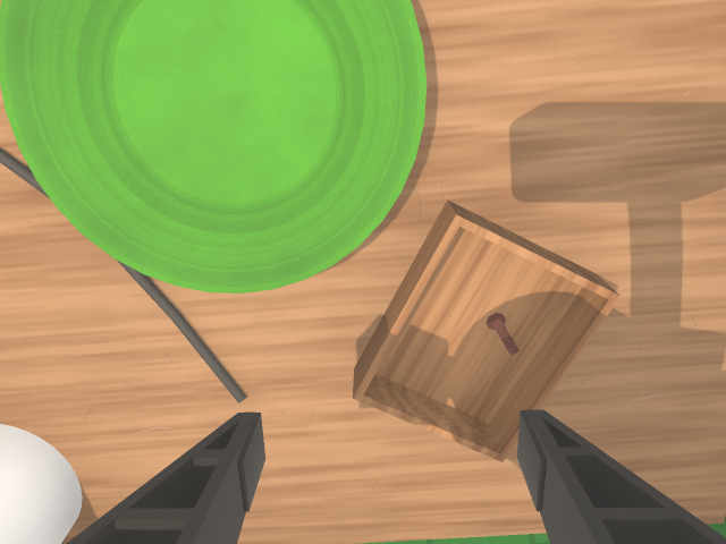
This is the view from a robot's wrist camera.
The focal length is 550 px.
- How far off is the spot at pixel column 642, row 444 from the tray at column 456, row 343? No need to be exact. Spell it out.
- One hundred nineteen millimetres
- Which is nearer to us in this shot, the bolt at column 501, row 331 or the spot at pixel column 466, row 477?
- The bolt at column 501, row 331
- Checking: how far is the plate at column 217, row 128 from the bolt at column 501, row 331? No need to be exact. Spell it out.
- One hundred fifty-eight millimetres
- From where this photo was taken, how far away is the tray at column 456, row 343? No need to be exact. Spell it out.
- Two hundred sixty-seven millimetres
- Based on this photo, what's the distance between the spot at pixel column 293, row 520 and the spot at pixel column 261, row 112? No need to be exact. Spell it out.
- Two hundred twenty-four millimetres
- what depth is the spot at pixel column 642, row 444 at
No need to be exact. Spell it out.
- Two hundred ninety millimetres
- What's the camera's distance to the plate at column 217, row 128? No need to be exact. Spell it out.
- Two hundred thirty-three millimetres
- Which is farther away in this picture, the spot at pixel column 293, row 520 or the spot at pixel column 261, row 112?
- The spot at pixel column 293, row 520
